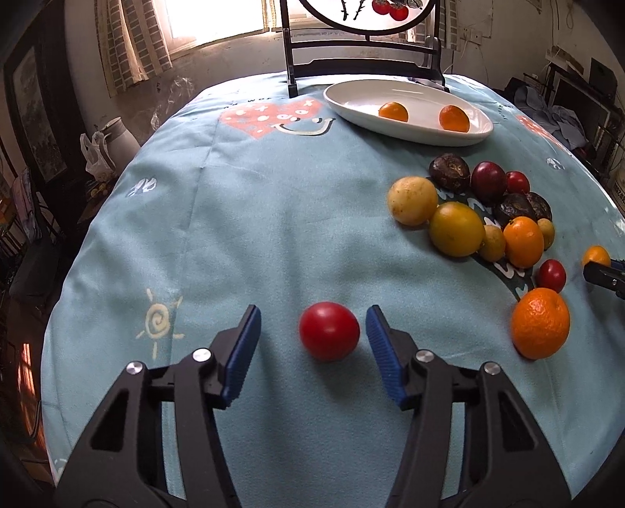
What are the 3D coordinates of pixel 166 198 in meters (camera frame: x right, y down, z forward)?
(-0.144, -0.049, 0.201)

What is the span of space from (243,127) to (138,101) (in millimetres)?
1103

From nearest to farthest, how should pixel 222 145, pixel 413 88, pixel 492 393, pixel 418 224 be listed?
pixel 492 393, pixel 418 224, pixel 222 145, pixel 413 88

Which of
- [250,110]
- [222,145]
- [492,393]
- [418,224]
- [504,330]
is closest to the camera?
[492,393]

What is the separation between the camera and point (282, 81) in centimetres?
47.5

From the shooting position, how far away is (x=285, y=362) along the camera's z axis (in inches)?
4.63

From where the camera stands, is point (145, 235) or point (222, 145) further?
point (222, 145)

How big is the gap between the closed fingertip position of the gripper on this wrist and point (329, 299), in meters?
0.014

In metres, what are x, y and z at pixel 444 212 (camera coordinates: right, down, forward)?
(0.087, -0.023, 0.140)

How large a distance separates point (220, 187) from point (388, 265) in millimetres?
160

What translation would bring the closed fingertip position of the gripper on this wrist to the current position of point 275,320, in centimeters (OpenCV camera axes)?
(-2.1, 0.7, 0.3)

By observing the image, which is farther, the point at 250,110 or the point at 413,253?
the point at 250,110

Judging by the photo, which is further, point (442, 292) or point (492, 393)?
point (442, 292)

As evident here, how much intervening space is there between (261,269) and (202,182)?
0.121m

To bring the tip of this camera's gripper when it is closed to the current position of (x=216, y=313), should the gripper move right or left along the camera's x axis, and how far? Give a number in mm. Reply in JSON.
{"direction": "left", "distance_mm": 59}

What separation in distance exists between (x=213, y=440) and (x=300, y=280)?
0.113 metres

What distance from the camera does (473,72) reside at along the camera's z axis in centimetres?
81.9

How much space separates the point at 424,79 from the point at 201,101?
0.540 m

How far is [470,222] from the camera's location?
0.431 ft

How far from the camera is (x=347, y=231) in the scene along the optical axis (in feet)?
0.549

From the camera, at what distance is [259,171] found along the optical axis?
217mm

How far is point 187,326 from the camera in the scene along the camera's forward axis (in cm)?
13.2

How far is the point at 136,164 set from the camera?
24.5 cm

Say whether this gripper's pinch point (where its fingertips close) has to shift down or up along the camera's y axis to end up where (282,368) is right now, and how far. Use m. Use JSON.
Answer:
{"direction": "down", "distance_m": 0.029}

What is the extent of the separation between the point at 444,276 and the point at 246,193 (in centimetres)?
16.9

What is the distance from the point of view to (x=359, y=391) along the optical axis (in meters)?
0.106

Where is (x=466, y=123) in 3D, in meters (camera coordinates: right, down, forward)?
(0.204, -0.164, 0.237)
